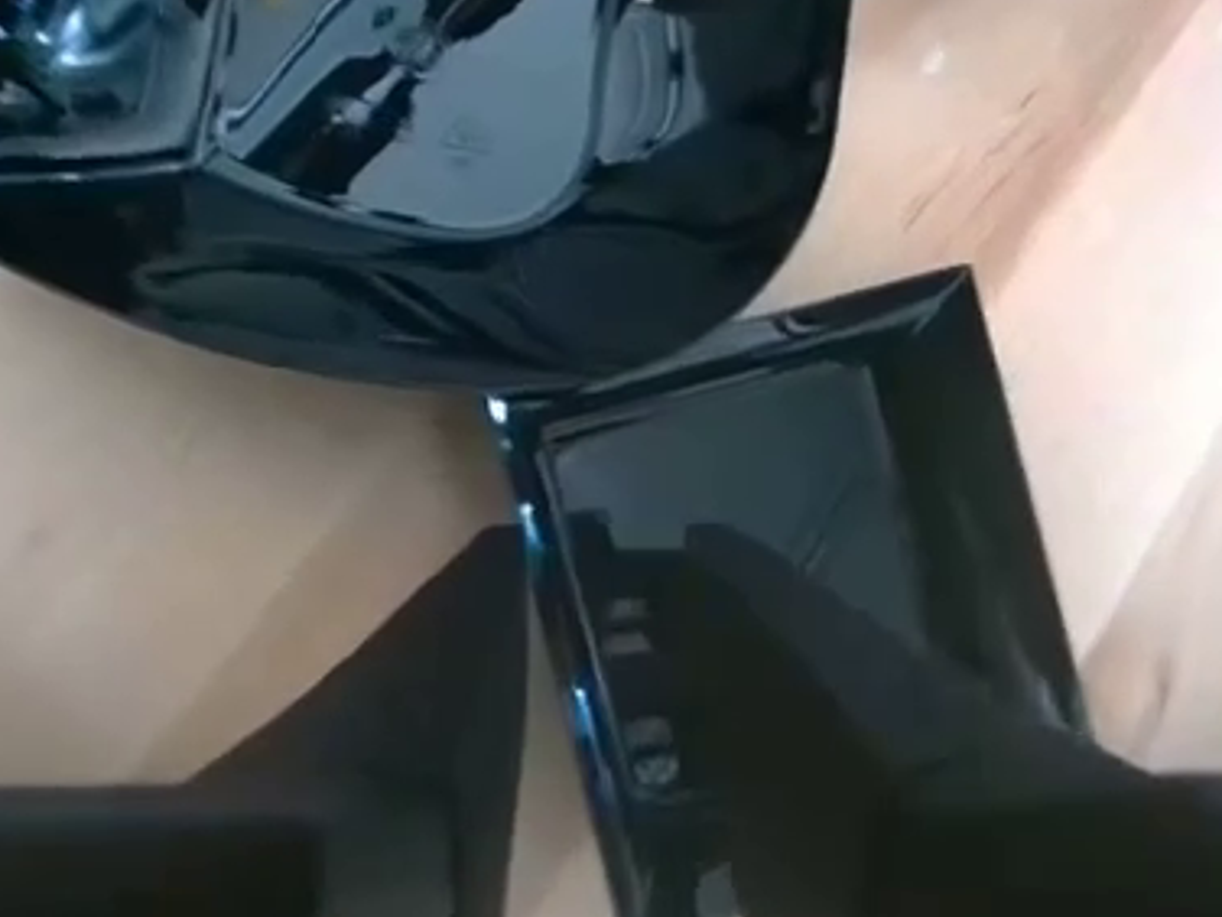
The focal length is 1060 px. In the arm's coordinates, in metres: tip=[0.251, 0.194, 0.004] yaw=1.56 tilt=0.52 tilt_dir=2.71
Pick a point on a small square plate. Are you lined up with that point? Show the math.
Small square plate: pixel (817, 512)
Spot straight below the gripper: (614, 564)
Gap right in the image ≈ 0.023 m
Gap up in the image ≈ 0.005 m
Image right, in the arm's axes = (cos(yaw), sin(yaw)) = (cos(1.56), sin(1.56)) = (0.011, 1.000)
Image up, in the arm's axes = (-sin(yaw), cos(yaw)) = (-1.000, 0.011)
Move = gap right * image right + gap up * image up = 0.023 * (0.011, 1.000) + 0.005 * (-1.000, 0.011) = (-0.005, 0.023) m
Goal = tip + move = (0.251, 0.194) + (-0.005, 0.023) = (0.246, 0.217) m
Distance to move = sqrt((-0.005)^2 + 0.023^2) = 0.024 m
Lined up (within 0.02 m)? 0.024 >= 0.02, so no
